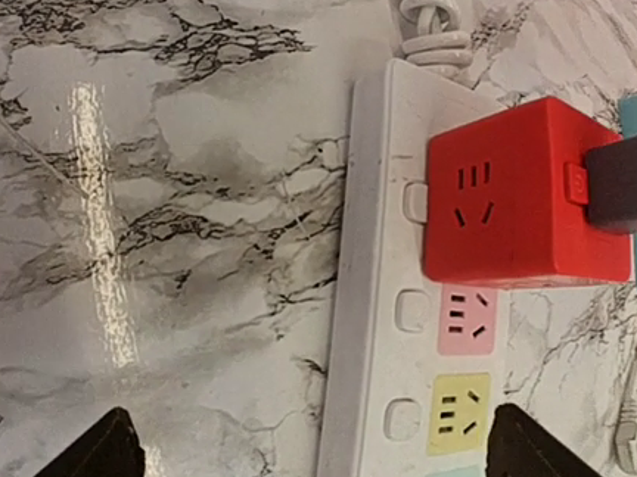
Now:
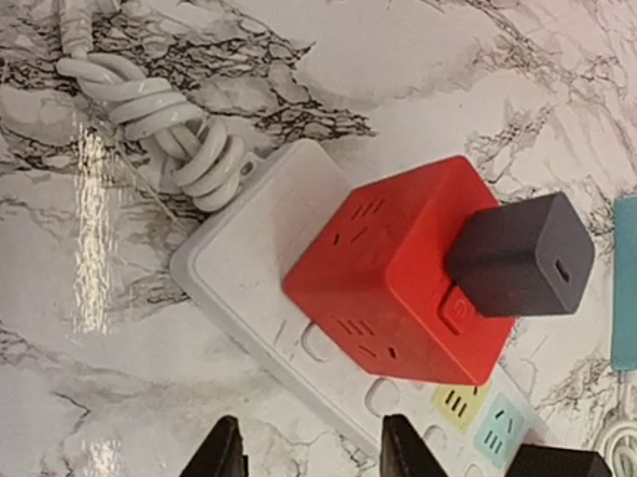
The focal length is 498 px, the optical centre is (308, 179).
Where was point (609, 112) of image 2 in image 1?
[599, 6]
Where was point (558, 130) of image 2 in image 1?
[541, 27]
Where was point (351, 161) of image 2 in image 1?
[283, 82]
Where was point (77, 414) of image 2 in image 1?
out of view
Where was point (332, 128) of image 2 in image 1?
[253, 48]
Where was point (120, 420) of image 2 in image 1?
[38, 424]
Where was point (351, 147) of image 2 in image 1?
[281, 67]
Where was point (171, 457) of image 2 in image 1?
hidden
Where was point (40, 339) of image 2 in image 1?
out of view
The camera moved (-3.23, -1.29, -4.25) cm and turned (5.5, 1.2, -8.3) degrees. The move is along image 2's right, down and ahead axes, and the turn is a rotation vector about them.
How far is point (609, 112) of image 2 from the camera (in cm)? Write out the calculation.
In image 1: (599, 6)
Lens distortion: too large to triangulate
Estimated depth: about 44.0 cm
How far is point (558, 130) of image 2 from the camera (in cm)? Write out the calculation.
In image 1: (541, 27)
Lens distortion: too large to triangulate
Estimated depth: about 37.0 cm
